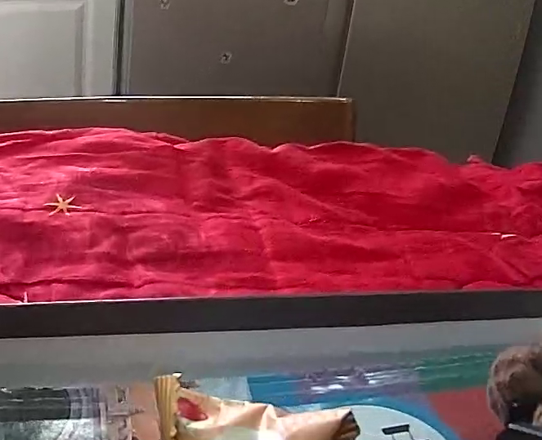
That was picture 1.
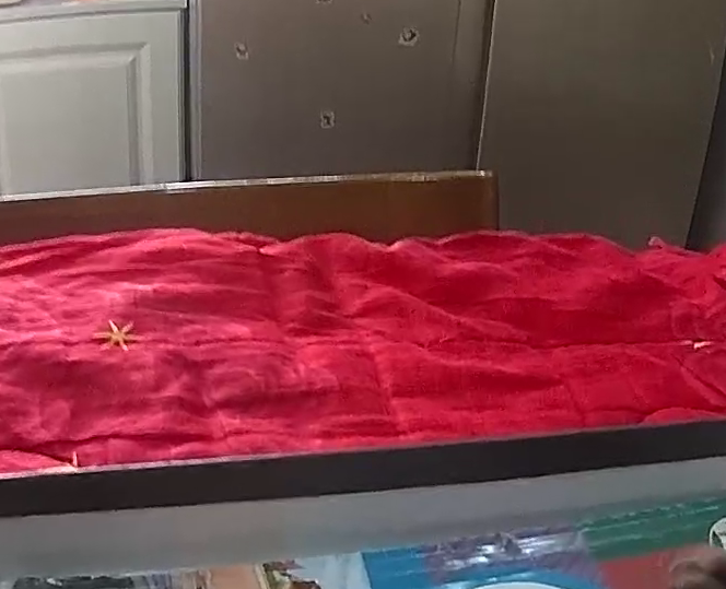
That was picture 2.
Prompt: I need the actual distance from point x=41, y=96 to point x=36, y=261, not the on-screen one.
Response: The distance from point x=41, y=96 to point x=36, y=261 is 1211mm.

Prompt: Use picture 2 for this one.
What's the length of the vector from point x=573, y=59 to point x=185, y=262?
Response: The segment joining point x=573, y=59 and point x=185, y=262 has a length of 1059mm.

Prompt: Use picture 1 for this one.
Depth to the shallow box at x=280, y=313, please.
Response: The camera is separated from the shallow box at x=280, y=313 by 231mm.

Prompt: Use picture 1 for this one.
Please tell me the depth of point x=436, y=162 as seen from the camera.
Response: Relative to the camera, point x=436, y=162 sits at a depth of 466mm.

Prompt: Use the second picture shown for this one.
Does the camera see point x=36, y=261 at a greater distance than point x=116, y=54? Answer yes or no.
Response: no

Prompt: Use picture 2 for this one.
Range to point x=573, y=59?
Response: Point x=573, y=59 is at a depth of 1288mm.

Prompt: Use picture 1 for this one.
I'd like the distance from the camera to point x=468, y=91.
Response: The distance from the camera to point x=468, y=91 is 1384mm.

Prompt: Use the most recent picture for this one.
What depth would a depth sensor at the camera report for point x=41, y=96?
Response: From where the picture was taken, point x=41, y=96 is about 1465mm away.

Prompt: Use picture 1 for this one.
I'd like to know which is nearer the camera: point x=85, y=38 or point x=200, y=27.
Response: Point x=85, y=38 and point x=200, y=27 differ in depth, and the closer of them is point x=200, y=27.

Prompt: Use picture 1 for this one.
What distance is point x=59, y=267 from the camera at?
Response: Point x=59, y=267 is at a depth of 287mm.

